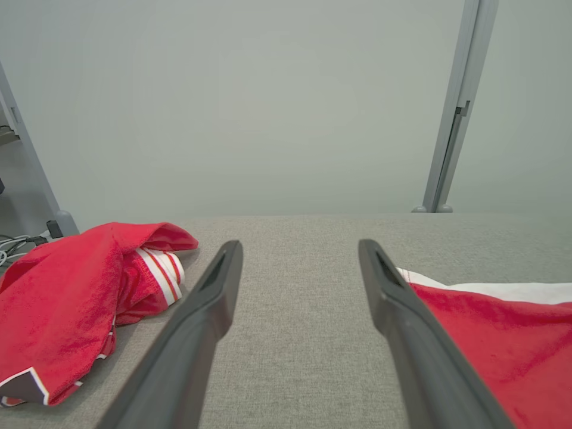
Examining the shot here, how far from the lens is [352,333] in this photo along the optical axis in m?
0.247

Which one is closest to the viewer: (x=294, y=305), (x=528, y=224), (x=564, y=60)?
(x=294, y=305)

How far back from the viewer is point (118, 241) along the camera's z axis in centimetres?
26.0

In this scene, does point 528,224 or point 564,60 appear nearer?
point 528,224

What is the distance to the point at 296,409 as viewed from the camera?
19.6cm

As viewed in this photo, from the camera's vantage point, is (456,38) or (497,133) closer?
(456,38)

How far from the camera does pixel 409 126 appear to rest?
2.166 feet

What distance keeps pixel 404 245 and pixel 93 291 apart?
1.089 feet

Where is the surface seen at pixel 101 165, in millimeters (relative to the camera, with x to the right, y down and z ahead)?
(-442, -116, 733)

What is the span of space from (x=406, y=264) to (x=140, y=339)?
280 mm

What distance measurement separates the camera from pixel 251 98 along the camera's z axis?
649 millimetres

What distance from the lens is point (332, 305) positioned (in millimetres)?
276

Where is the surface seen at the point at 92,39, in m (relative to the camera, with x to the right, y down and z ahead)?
(-0.386, -0.349, 0.608)

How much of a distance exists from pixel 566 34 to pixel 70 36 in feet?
3.342

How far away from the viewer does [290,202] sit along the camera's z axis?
2.491 feet

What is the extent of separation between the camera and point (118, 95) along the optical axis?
657mm

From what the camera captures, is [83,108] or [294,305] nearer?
[294,305]

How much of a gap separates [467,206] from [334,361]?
2.335ft

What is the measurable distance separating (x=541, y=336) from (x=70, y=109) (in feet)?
2.908

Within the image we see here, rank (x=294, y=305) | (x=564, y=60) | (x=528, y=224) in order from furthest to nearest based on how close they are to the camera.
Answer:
(x=564, y=60)
(x=528, y=224)
(x=294, y=305)

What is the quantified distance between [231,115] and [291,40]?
197mm

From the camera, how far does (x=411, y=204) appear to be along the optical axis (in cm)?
75.1

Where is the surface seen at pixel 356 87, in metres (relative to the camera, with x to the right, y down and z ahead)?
(0.151, -0.273, 0.630)
